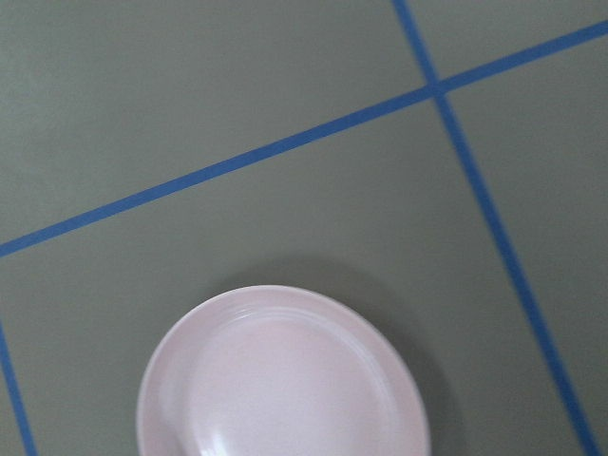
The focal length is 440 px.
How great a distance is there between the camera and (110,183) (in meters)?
0.361

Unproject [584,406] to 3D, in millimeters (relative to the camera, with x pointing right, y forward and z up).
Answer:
(191, 298, -120)

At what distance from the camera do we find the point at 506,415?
0.305 meters

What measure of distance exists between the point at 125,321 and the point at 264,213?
142 millimetres

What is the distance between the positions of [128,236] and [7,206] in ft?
0.378

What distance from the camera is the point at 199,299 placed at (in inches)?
13.57

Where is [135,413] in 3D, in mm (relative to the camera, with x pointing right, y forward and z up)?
(-133, 348, -145)

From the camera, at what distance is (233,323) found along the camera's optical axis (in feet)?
1.078

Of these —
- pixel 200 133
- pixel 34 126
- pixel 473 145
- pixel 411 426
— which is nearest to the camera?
pixel 411 426

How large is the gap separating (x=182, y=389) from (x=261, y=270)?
0.352 ft

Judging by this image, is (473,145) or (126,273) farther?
(126,273)

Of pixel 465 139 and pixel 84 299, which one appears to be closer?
pixel 465 139

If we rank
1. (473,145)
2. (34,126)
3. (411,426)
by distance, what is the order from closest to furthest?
(411,426) < (473,145) < (34,126)

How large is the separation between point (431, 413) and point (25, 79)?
1.397ft

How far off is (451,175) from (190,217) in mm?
201

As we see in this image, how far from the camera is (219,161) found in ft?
1.141

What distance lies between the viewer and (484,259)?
313 mm

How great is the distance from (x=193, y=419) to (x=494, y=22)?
0.370 m

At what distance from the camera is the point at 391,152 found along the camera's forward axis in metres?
0.328

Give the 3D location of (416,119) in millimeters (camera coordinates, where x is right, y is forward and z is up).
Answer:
(83, 326, 82)

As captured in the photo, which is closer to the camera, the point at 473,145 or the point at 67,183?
the point at 473,145

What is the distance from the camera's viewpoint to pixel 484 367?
30.9cm

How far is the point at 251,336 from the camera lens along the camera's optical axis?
33.0cm
